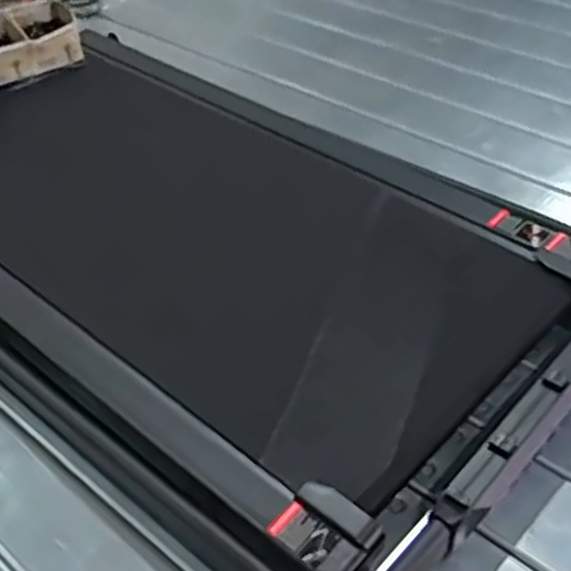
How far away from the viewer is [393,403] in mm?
874

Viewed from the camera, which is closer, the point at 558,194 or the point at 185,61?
the point at 558,194

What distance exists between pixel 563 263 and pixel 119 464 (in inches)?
19.94

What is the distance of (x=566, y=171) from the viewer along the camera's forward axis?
44.39 inches

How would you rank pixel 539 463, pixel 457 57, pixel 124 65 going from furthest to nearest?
pixel 457 57
pixel 124 65
pixel 539 463

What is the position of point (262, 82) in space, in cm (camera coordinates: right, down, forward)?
(-4.1, -34.1, 134.1)

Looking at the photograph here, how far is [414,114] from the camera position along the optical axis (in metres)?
1.230

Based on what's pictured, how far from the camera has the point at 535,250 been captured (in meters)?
0.898

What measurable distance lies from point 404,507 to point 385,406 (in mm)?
148

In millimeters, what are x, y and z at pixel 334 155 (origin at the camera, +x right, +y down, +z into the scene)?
(63, -169, 1047)

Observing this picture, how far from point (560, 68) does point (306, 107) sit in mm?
422

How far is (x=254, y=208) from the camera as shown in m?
1.006

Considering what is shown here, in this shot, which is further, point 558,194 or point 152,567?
point 558,194

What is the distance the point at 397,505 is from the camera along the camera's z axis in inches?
29.48

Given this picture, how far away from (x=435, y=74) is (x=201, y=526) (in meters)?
0.935

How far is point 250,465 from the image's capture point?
0.684m

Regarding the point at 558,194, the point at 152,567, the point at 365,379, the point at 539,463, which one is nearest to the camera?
the point at 152,567

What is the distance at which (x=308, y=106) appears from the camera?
4.198 ft

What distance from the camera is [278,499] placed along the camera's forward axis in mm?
665

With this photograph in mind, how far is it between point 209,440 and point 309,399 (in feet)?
0.636

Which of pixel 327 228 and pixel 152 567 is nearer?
pixel 152 567

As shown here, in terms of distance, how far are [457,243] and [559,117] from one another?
41.3 centimetres

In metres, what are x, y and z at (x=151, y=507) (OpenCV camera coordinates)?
(-0.122, 0.200, 0.709)
